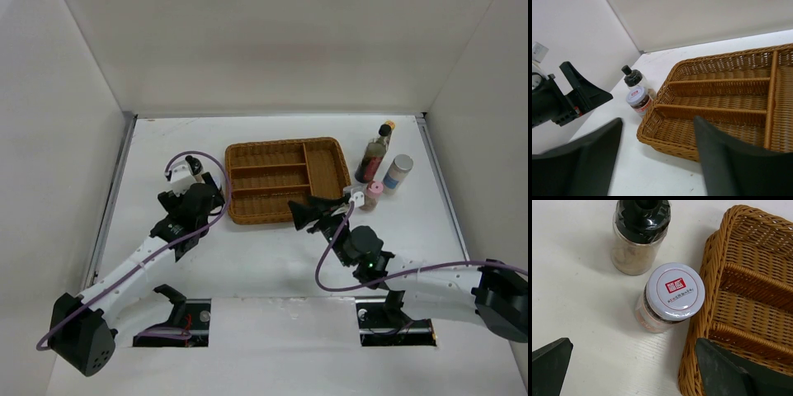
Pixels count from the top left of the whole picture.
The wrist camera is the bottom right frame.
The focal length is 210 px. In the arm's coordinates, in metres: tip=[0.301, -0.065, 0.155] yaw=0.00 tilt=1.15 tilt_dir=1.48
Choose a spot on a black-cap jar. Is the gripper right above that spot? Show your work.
Black-cap jar: at (641, 229)
Going straight down, the gripper lands at: (614, 358)
Error right in the picture ≈ 0.014 m
Error up in the picture ≈ 0.122 m
Picture right, in the arm's axes = (cos(yaw), sin(yaw)) = (cos(0.00), sin(0.00)) = (1.000, 0.000)
Picture up, in the arm's axes = (-sin(yaw), cos(yaw)) = (0.000, 1.000)
Move = error right × picture right + error up × picture up = 0.014 × (1.000, 0.000) + 0.122 × (0.000, 1.000) = (0.014, 0.122) m
New position = tip + move = (0.301, -0.065) + (0.014, 0.122) = (0.315, 0.057) m
Length of the move = √(0.014² + 0.122²) = 0.123 m
Lined up (within 0.02 m)? 0.123 ≥ 0.02, so no
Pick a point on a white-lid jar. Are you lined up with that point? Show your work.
White-lid jar: at (674, 294)
Going straight down, the gripper lands at: (614, 358)
Error right in the picture ≈ 0.051 m
Error up in the picture ≈ 0.058 m
Picture right, in the arm's axes = (cos(yaw), sin(yaw)) = (cos(0.00), sin(0.00)) = (1.000, 0.000)
Picture up, in the arm's axes = (-sin(yaw), cos(yaw)) = (0.000, 1.000)
Move = error right × picture right + error up × picture up = 0.051 × (1.000, 0.000) + 0.058 × (0.000, 1.000) = (0.051, 0.058) m
New position = tip + move = (0.301, -0.065) + (0.051, 0.058) = (0.352, -0.007) m
Length of the move = √(0.051² + 0.058²) = 0.077 m
Lined up (within 0.02 m)? 0.077 ≥ 0.02, so no
